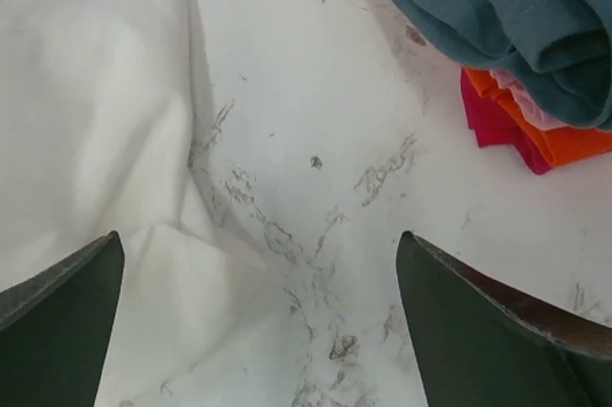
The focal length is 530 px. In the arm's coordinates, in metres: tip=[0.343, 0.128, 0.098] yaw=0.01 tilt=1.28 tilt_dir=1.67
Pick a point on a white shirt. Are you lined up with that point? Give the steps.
White shirt: at (2, 97)
Where the gripper would land if it went straight down: (312, 299)
Offset right in the picture ≈ -0.180 m
Offset up in the picture ≈ 0.125 m
Picture right, in the arm's axes = (cos(yaw), sin(yaw)) = (cos(0.01), sin(0.01)) = (1.000, 0.010)
Picture up, in the arm's axes = (-sin(yaw), cos(yaw)) = (-0.010, 1.000)
Move = offset right × picture right + offset up × picture up = -0.180 × (1.000, 0.010) + 0.125 × (-0.010, 1.000) = (-0.181, 0.123) m
Goal = tip + move = (0.343, 0.128) + (-0.181, 0.123) = (0.162, 0.251) m
Length of the move = √((-0.181)² + 0.123²) = 0.219 m
Lined up (within 0.02 m)? 0.219 ≥ 0.02, so no
